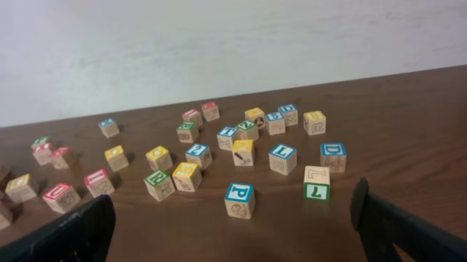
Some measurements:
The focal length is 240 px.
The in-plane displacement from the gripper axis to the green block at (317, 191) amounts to 10 cm to the right and 12 cm down.
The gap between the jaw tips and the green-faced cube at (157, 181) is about 26 cm.
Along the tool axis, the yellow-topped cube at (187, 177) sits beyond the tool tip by 20 cm.
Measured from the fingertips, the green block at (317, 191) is 23 cm away.
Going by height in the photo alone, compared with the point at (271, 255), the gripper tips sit higher.
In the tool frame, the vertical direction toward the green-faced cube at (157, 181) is down.
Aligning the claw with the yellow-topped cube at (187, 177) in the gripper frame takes 6 cm to the left and 13 cm down.
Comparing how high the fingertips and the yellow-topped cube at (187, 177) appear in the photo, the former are lower.
